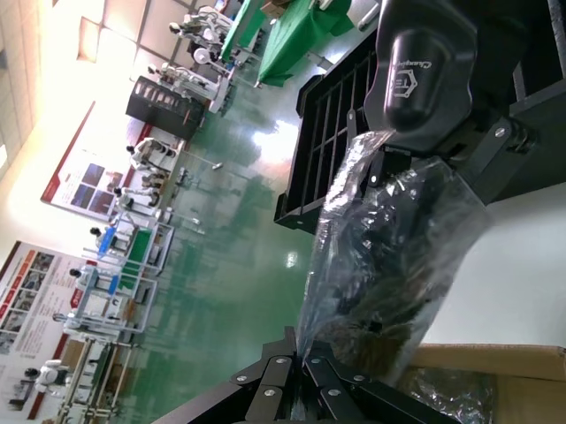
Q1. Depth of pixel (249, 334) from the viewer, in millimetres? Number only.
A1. 2678

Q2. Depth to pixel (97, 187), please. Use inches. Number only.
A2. 268.3

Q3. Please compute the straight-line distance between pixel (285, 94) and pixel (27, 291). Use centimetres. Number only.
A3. 552.6

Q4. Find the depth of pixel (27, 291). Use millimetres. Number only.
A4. 5909

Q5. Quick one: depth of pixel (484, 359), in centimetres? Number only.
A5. 35.1

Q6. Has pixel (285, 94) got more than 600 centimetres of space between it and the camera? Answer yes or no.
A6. No.

